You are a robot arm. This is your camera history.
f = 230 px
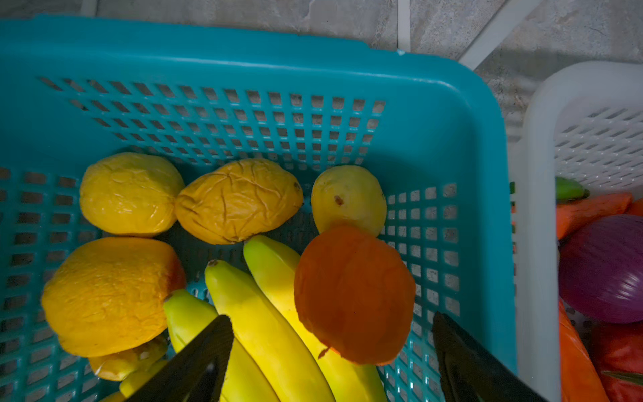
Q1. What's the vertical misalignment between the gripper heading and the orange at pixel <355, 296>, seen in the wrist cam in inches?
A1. up by 0.2 inches

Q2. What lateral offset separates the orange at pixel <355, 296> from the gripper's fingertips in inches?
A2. right by 0.5 inches

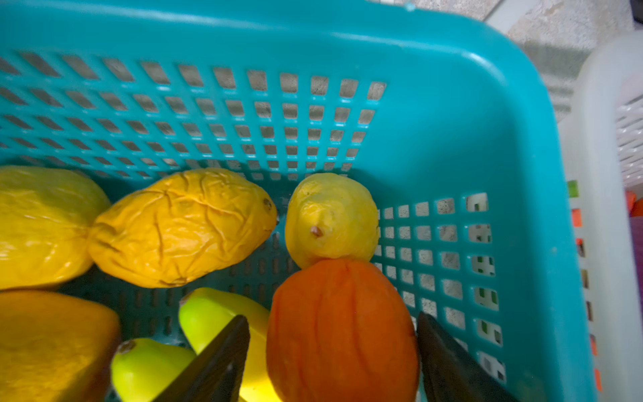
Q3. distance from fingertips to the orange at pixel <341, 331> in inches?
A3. approx. 1.0 inches

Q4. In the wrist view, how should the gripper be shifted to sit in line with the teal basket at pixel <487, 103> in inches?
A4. right by 2.1 inches, then up by 3.1 inches

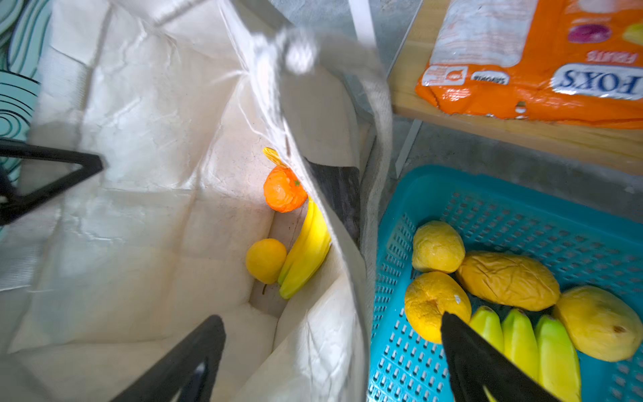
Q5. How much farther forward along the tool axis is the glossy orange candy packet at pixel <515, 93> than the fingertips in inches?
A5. approx. 3.8 inches

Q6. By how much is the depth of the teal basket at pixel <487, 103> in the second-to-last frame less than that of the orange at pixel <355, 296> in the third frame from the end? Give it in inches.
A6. 1.0 inches

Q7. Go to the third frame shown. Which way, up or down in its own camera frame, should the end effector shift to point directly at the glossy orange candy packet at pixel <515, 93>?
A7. up

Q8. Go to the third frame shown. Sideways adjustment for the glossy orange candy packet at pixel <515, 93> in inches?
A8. right by 4.8 inches

